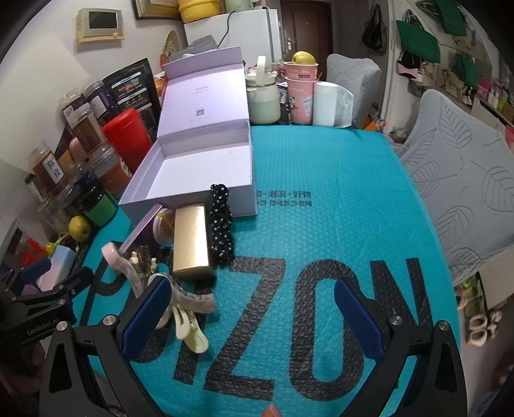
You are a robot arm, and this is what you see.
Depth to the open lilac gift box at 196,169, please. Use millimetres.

approximately 391 millimetres

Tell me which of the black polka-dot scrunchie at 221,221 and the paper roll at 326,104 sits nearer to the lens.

the black polka-dot scrunchie

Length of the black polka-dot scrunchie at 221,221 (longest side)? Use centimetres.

approximately 10 centimetres

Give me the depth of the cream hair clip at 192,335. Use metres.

approximately 0.17 metres

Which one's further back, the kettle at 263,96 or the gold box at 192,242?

the kettle

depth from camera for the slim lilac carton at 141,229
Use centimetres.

approximately 24 centimetres

